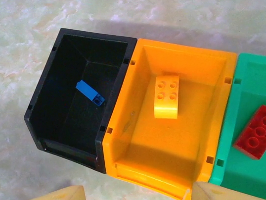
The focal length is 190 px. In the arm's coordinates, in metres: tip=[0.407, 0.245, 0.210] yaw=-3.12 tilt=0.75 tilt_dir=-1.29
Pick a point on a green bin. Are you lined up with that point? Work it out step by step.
Green bin: pixel (257, 176)
Where the gripper would land if it went straight down: (166, 180)
Error right in the image ≈ 0.114 m
Error up in the image ≈ 0.002 m
Image right, in the arm's axes = (cos(yaw), sin(yaw)) = (cos(-3.12), sin(-3.12)) = (-1.000, -0.022)
Image up, in the arm's axes = (-sin(yaw), cos(yaw)) = (0.022, -1.000)
Move = error right * image right + error up * image up = 0.114 * (-1.000, -0.022) + 0.002 * (0.022, -1.000) = (-0.114, -0.005) m
Target = tip + move = (0.407, 0.245) + (-0.114, -0.005) = (0.293, 0.240) m
Length of the move = sqrt((-0.114)^2 + (-0.005)^2) = 0.114 m
Lined up (within 0.02 m)? 0.114 >= 0.02, so no
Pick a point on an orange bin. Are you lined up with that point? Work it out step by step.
Orange bin: pixel (123, 117)
Where the gripper would land if it went straight down: (166, 180)
Error right in the image ≈ -0.045 m
Error up in the image ≈ 0.076 m
Image right, in the arm's axes = (cos(yaw), sin(yaw)) = (cos(-3.12), sin(-3.12)) = (-1.000, -0.022)
Image up, in the arm's axes = (-sin(yaw), cos(yaw)) = (0.022, -1.000)
Move = error right * image right + error up * image up = -0.045 * (-1.000, -0.022) + 0.076 * (0.022, -1.000) = (0.047, -0.075) m
Target = tip + move = (0.407, 0.245) + (0.047, -0.075) = (0.454, 0.170) m
Length of the move = sqrt(0.047^2 + (-0.075)^2) = 0.089 m
Lined up (within 0.02 m)? 0.089 >= 0.02, so no
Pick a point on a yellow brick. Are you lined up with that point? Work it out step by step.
Yellow brick: pixel (166, 96)
Where the gripper would land if it went straight down: (166, 180)
Error right in the image ≈ 0.007 m
Error up in the image ≈ 0.108 m
Image right, in the arm's axes = (cos(yaw), sin(yaw)) = (cos(-3.12), sin(-3.12)) = (-1.000, -0.022)
Image up, in the arm's axes = (-sin(yaw), cos(yaw)) = (0.022, -1.000)
Move = error right * image right + error up * image up = 0.007 * (-1.000, -0.022) + 0.108 * (0.022, -1.000) = (-0.005, -0.108) m
Target = tip + move = (0.407, 0.245) + (-0.005, -0.108) = (0.402, 0.137) m
Length of the move = sqrt((-0.005)^2 + (-0.108)^2) = 0.108 m
Lined up (within 0.02 m)? 0.108 >= 0.02, so no
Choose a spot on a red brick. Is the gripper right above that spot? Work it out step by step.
Red brick: pixel (259, 131)
Where the gripper would land if it went straight down: (166, 180)
Error right in the image ≈ 0.119 m
Error up in the image ≈ 0.056 m
Image right, in the arm's axes = (cos(yaw), sin(yaw)) = (cos(-3.12), sin(-3.12)) = (-1.000, -0.022)
Image up, in the arm's axes = (-sin(yaw), cos(yaw)) = (0.022, -1.000)
Move = error right * image right + error up * image up = 0.119 * (-1.000, -0.022) + 0.056 * (0.022, -1.000) = (-0.118, -0.059) m
Target = tip + move = (0.407, 0.245) + (-0.118, -0.059) = (0.289, 0.186) m
Length of the move = sqrt((-0.118)^2 + (-0.059)^2) = 0.132 m
Lined up (within 0.02 m)? 0.132 >= 0.02, so no
